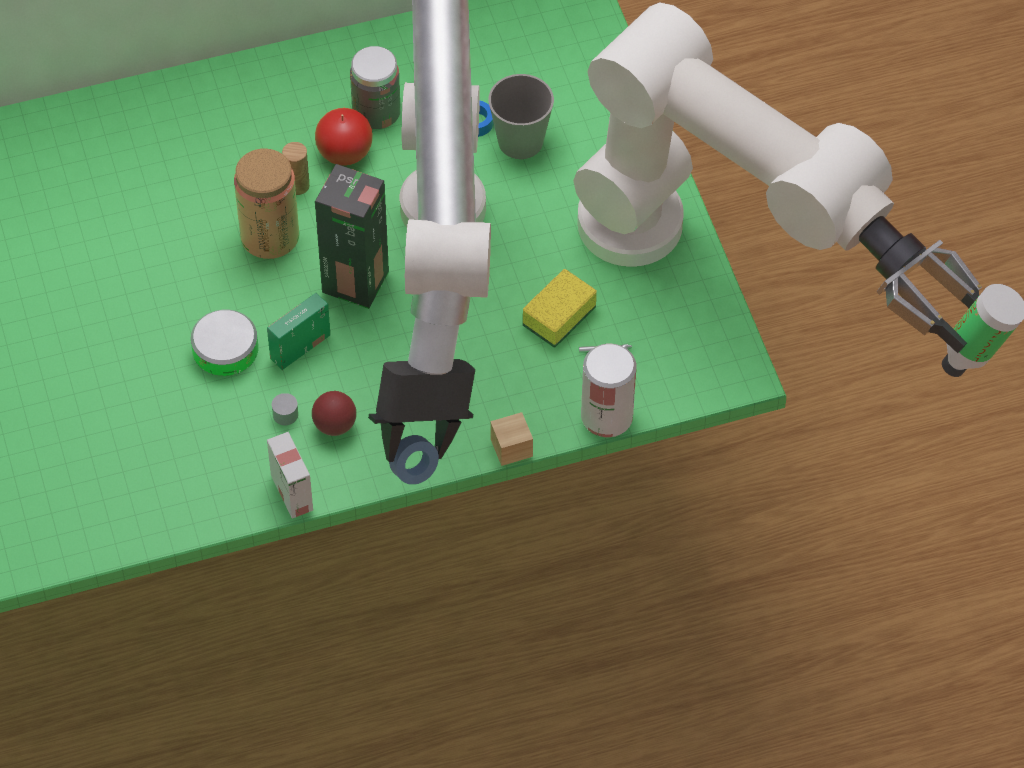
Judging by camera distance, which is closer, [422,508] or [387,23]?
[387,23]

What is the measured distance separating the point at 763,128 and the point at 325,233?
0.579 m

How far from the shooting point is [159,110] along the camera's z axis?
416.9 cm

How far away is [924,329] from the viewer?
366.2cm

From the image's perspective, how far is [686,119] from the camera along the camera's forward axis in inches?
147.18

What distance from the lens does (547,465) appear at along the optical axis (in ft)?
12.735

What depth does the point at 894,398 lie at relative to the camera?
4.698m

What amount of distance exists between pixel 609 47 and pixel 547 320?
387mm

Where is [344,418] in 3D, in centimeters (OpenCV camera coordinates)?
(-20.9, 4.3, 384.5)

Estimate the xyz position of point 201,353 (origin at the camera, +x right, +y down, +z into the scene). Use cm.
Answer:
(-39.5, -3.9, 391.0)

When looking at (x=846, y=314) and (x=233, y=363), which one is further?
(x=846, y=314)

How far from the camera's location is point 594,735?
4.381 m

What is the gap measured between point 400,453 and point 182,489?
37.0 cm

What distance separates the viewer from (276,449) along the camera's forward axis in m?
3.772

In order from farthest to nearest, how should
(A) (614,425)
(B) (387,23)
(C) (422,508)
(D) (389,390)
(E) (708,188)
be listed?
(E) (708,188) > (C) (422,508) > (B) (387,23) > (A) (614,425) > (D) (389,390)

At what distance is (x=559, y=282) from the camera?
156.26 inches

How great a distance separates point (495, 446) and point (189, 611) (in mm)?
811
